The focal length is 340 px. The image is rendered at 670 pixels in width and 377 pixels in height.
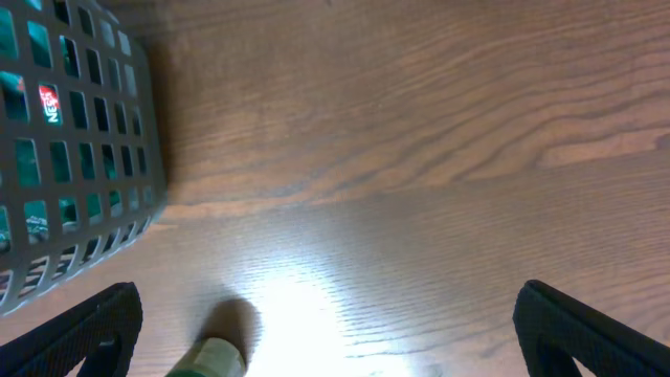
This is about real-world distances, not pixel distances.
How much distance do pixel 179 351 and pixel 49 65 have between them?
30.5cm

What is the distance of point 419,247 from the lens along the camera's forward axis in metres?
0.335

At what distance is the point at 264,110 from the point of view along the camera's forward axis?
13.36 inches

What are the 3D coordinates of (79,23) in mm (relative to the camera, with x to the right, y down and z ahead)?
(-181, -117, 241)

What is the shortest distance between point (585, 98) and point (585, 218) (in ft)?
0.362

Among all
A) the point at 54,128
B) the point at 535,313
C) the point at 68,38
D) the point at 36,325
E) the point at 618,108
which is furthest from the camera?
the point at 36,325

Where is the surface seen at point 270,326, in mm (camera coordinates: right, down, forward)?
(-65, 147, 359)

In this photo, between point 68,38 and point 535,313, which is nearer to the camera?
point 535,313

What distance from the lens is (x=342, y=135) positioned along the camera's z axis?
333 millimetres

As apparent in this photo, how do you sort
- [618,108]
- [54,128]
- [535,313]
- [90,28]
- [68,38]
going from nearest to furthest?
[535,313], [54,128], [68,38], [90,28], [618,108]

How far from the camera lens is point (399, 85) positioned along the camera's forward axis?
1.061 ft

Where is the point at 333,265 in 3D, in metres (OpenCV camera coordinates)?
(0.002, 0.080, 0.345)

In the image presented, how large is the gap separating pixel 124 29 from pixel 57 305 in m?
0.315

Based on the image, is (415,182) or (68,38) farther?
(415,182)

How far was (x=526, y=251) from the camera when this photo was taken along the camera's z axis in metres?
0.324

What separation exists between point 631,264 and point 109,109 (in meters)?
0.477

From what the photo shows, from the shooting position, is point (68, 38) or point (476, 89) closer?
point (68, 38)

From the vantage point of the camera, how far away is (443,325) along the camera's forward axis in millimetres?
339

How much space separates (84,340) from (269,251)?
0.281 metres

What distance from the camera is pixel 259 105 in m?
0.339

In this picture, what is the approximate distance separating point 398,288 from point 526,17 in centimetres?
28.1

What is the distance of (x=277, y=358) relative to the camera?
0.361 meters

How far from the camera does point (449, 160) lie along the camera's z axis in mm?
324
